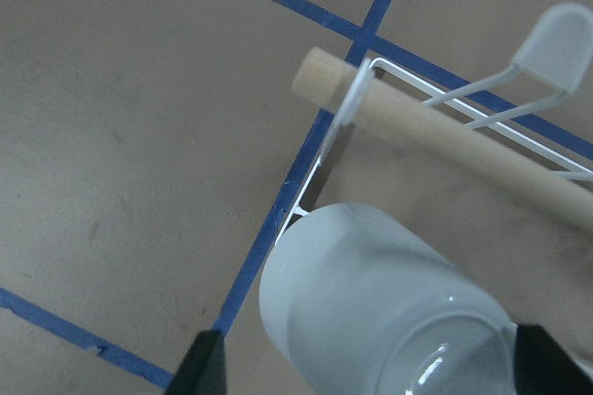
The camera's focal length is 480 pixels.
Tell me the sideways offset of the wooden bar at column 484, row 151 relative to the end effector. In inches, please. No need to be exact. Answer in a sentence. To line the gripper up with the wooden bar at column 484, row 151, it needs to move 1 inch right.
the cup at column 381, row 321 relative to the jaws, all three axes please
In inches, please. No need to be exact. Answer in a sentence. In the end effector's own frame, reaching the cup at column 381, row 321 takes a move of 0 inches right, 1 inch up and 1 inch back.
